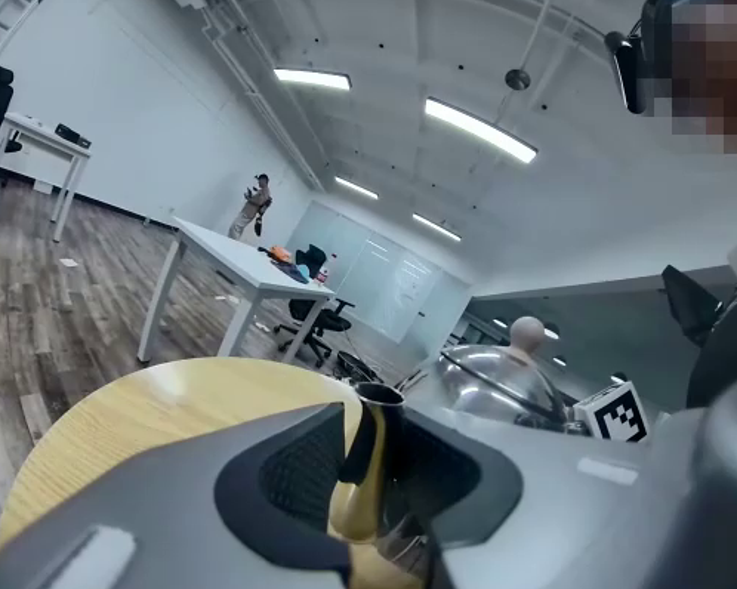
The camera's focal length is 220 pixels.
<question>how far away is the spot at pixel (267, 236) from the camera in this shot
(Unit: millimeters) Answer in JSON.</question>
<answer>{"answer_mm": 5665}</answer>
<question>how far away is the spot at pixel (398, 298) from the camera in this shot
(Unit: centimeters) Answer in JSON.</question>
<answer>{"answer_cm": 573.6}</answer>
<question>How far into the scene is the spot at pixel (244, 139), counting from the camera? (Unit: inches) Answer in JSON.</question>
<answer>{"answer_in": 139.1}</answer>
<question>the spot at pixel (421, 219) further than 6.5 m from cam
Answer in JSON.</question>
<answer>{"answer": false}</answer>
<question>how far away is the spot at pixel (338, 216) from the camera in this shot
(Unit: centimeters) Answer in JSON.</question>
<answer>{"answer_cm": 617.7}</answer>
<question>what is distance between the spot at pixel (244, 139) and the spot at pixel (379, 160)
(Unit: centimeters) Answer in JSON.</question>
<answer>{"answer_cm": 303.2}</answer>
